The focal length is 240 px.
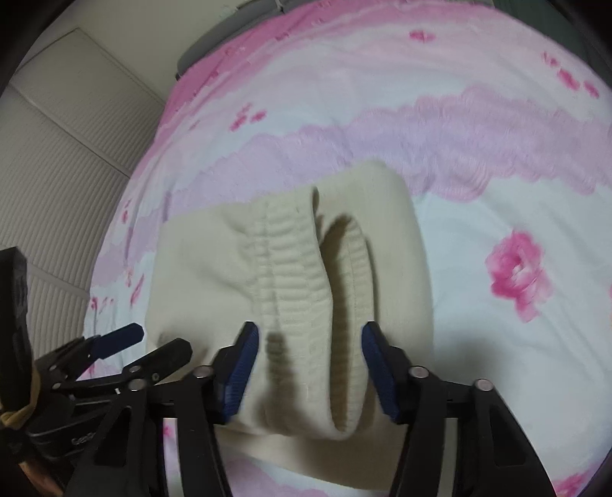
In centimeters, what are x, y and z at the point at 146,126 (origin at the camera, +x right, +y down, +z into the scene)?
(-135.3, -113.7, 135.3)

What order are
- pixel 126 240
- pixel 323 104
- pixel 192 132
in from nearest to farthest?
pixel 323 104
pixel 192 132
pixel 126 240

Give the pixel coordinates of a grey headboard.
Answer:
[205, 44]

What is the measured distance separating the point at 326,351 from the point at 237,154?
11.60 inches

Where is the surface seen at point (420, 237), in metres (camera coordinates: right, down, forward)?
(0.083, -0.019, 0.162)

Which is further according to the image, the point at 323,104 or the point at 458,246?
the point at 323,104

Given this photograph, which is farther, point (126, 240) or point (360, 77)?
point (126, 240)

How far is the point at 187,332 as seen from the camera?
17.6 cm

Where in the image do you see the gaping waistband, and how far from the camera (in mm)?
(291,268), 140 mm

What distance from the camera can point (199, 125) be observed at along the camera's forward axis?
1.557 ft

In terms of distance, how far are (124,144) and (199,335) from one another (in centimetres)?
189.9

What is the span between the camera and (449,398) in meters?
0.063

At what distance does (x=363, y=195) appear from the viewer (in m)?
0.179

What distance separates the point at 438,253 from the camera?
16.4cm

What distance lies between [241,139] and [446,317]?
34.4cm

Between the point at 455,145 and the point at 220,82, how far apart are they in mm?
903

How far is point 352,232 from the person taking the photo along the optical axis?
15.7cm

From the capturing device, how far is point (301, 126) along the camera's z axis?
264 millimetres

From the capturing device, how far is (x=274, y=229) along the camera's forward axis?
148 mm

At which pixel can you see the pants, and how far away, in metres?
(214, 268), 0.180 metres
